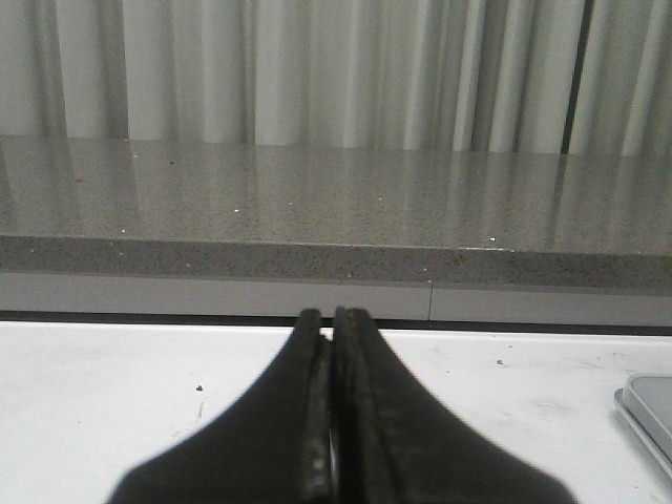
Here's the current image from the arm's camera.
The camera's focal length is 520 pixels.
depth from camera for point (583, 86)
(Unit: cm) Roughly 106.1 cm.
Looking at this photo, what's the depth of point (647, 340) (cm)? Roughly 54.4 cm.
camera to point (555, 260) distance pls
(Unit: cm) Roughly 52.3 cm.
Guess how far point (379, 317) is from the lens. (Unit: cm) Roughly 55.7 cm.
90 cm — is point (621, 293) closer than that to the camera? Yes.
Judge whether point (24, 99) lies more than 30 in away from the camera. Yes.
